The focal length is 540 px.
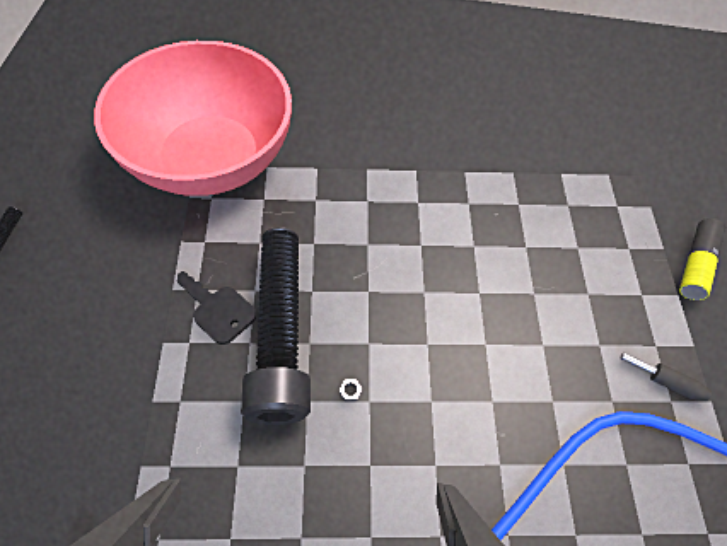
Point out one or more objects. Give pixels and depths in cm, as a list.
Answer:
- nut (350, 383): 26.4 cm
- plug (671, 379): 26.6 cm
- bowl (195, 116): 34.7 cm
- bolt (277, 338): 25.4 cm
- battery (702, 260): 29.7 cm
- key (219, 309): 28.2 cm

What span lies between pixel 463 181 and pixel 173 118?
7.22 inches

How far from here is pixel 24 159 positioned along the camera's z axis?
33.5cm

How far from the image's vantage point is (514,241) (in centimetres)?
31.5

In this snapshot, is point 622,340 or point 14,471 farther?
point 622,340

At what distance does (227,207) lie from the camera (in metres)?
0.32

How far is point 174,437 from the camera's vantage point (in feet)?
0.83

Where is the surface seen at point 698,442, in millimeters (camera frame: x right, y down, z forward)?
(162, 82, 256)

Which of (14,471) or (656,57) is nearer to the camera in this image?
(14,471)

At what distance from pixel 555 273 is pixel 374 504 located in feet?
0.52

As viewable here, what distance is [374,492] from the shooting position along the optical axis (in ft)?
0.80

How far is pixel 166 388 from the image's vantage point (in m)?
0.26

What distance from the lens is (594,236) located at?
0.32m

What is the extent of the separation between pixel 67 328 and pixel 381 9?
0.31 meters

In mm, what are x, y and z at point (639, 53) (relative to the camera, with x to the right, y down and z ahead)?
(204, -162, 406)

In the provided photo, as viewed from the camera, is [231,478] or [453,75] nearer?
[231,478]

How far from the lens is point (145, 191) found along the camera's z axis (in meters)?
0.33
